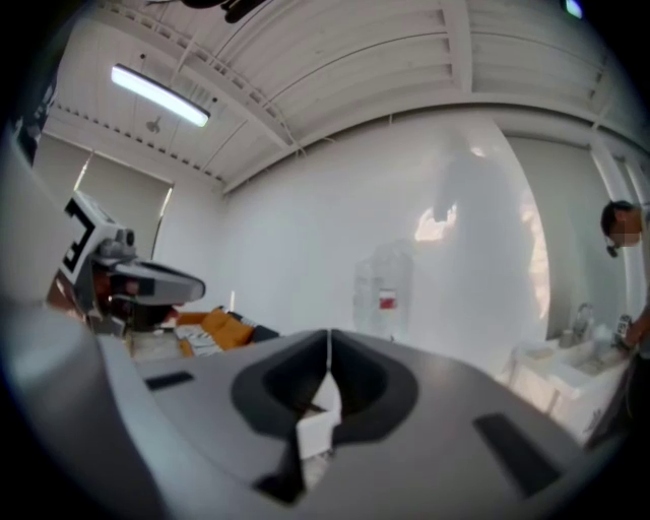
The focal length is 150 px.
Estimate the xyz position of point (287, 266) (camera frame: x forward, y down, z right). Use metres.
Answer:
(1.398, 0.107, -0.398)

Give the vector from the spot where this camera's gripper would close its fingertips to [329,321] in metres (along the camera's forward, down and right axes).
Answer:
(0.972, 0.439, 0.001)

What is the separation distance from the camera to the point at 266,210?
178.5 centimetres

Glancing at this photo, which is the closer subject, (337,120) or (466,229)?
(466,229)

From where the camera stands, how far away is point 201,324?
5.099 ft

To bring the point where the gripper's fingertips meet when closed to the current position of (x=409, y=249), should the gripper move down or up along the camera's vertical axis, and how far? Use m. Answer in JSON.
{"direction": "up", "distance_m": 0.090}

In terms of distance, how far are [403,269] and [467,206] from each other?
0.588 m

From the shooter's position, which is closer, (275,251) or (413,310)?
(413,310)

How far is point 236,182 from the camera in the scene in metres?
2.250

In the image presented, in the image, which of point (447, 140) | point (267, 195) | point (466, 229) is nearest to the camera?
point (466, 229)

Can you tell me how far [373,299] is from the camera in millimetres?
721

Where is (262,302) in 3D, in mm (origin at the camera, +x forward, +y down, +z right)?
(1500, 498, -718)

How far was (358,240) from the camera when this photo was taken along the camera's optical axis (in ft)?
3.583

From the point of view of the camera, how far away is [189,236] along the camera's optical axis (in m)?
2.001

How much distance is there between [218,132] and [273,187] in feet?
3.599

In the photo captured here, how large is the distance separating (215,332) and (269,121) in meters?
2.464

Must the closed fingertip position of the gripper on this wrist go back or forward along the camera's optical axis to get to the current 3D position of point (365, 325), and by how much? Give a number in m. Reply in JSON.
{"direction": "forward", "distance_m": 0.610}

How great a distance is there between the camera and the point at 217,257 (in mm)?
2366

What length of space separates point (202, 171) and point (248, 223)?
5.224ft

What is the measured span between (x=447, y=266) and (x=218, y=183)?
3.563m

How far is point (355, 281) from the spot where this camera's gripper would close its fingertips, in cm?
72.8

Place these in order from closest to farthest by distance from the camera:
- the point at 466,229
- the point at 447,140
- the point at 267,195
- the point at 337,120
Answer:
1. the point at 466,229
2. the point at 447,140
3. the point at 337,120
4. the point at 267,195

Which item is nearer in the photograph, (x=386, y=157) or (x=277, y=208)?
(x=386, y=157)

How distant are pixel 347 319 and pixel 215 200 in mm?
3102

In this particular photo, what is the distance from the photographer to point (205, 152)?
1.694 m

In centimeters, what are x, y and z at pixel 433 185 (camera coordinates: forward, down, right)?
(88.0, -48.0, 70.5)

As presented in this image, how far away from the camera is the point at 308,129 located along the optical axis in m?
1.480
